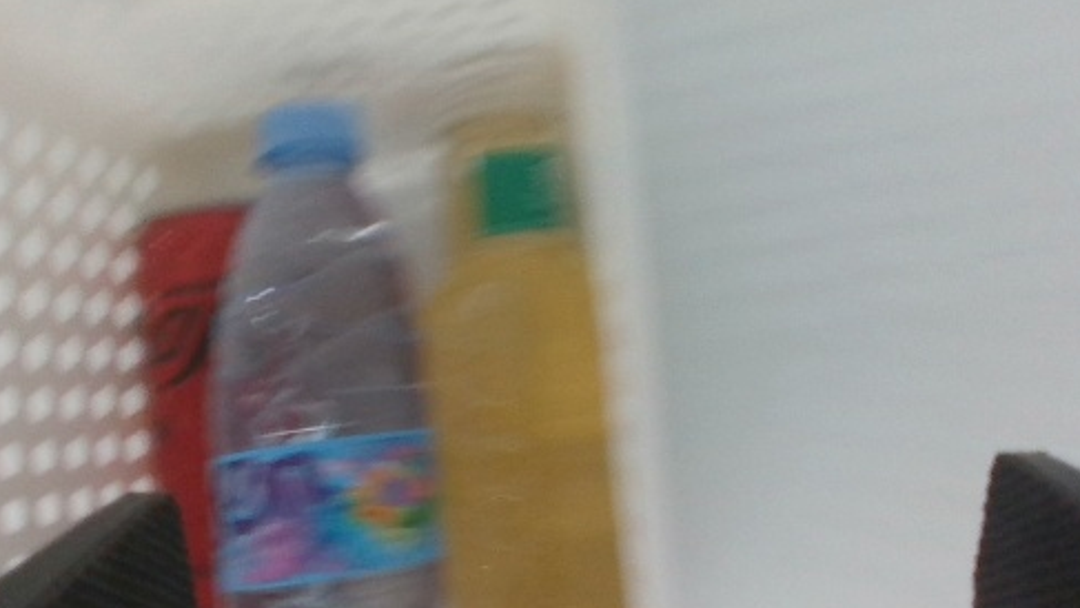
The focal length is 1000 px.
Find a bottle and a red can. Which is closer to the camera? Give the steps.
Bottle: at (327, 489), depth ≈ 28.3 cm
Red can: at (182, 242), depth ≈ 35.1 cm
Comparison: 28.3 < 35.1
Closer: bottle
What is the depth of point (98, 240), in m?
0.340
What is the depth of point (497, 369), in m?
0.282
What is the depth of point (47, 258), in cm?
31.2
